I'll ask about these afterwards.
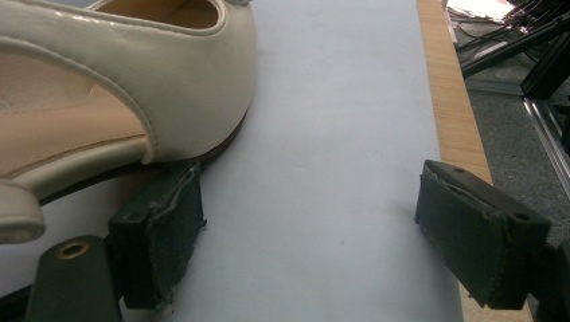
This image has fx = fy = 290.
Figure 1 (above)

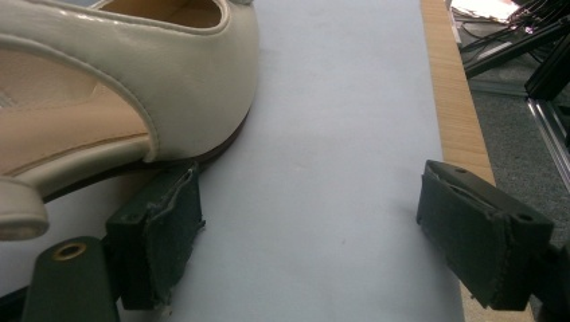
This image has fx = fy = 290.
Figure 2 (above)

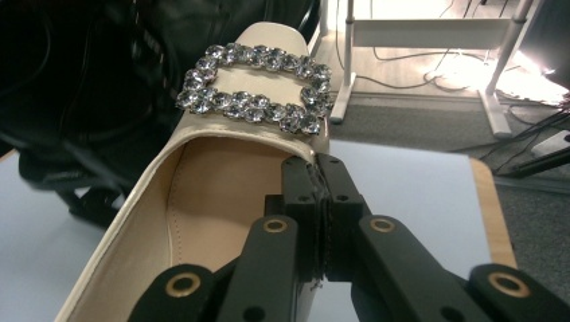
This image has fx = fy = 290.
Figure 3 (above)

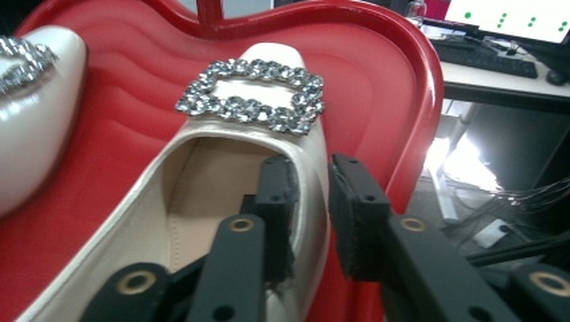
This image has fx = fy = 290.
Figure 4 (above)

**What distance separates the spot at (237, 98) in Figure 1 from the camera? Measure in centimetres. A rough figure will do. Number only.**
10

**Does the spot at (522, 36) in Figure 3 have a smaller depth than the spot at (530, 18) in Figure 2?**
no

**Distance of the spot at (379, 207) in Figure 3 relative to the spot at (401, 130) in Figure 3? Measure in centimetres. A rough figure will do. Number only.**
120

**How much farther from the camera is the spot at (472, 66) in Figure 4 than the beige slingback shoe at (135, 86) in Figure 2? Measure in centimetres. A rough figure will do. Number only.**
105

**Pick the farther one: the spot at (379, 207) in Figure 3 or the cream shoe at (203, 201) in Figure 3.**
spot at (379, 207) in Figure 3

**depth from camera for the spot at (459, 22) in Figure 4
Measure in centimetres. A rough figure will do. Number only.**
124

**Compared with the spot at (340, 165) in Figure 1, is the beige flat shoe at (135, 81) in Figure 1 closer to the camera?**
yes

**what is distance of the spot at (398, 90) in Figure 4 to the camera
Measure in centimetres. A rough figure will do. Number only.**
15

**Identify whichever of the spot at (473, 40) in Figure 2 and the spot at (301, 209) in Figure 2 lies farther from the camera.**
spot at (473, 40) in Figure 2

